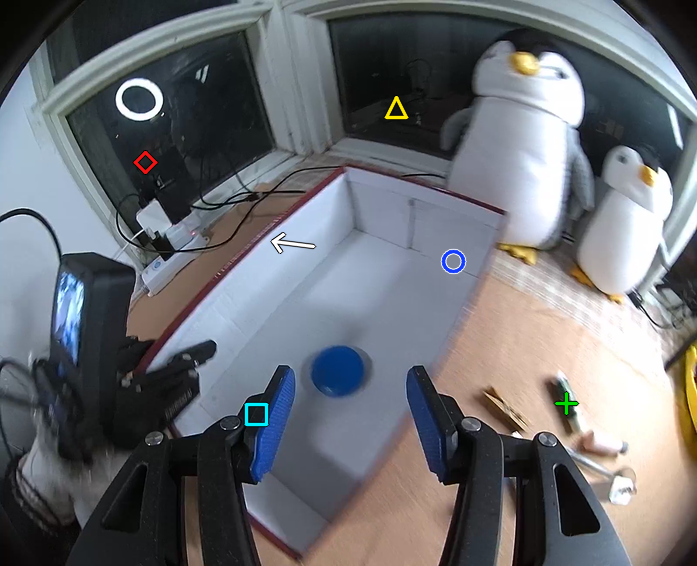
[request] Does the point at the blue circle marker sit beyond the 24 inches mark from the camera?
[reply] Nope
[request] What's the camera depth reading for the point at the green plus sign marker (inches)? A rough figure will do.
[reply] Around 7 inches
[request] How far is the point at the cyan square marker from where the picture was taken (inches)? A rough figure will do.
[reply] Around 3 inches
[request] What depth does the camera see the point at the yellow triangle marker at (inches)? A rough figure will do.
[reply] Around 16 inches
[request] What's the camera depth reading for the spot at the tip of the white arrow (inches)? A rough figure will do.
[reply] Around 10 inches
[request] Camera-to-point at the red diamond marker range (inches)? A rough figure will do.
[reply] Around 12 inches
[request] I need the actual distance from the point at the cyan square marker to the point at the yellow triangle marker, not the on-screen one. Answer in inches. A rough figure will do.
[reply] Around 21 inches
